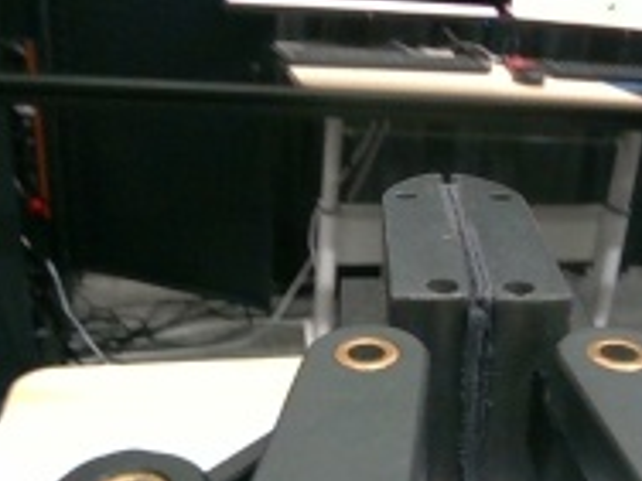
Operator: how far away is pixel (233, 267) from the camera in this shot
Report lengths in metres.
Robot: Approximately 1.93m.
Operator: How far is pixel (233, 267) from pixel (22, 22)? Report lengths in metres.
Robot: Approximately 0.79m.
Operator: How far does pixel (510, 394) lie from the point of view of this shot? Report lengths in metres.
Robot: Approximately 0.09m.
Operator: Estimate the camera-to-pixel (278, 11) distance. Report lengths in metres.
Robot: Approximately 1.59m.
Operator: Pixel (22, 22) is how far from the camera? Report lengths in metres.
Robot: Approximately 1.90m.
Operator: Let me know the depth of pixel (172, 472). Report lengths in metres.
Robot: Approximately 0.06m.
